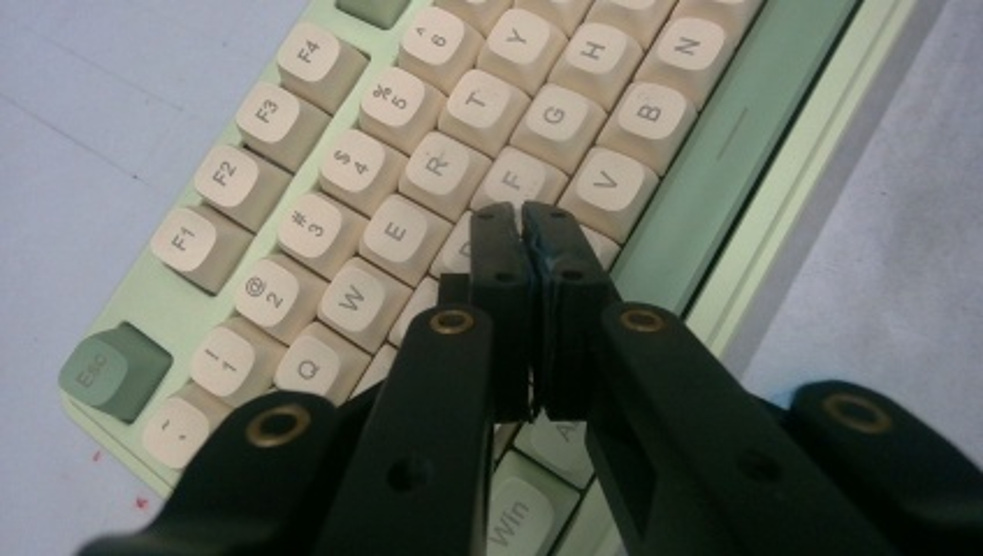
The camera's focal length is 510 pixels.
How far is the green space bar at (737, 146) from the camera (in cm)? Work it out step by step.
True span ~ 2.1 cm
Edges: (697, 124), (764, 161)
Span in the image = sqrt((764 - 697)**2 + (161 - 124)**2) = 77 px
Depth = focal length * true span / span in the image = 510 * 2.1 / 77 = 13.9 cm
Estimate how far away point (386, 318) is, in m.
0.142
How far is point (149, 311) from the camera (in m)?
0.156
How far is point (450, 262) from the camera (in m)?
0.147
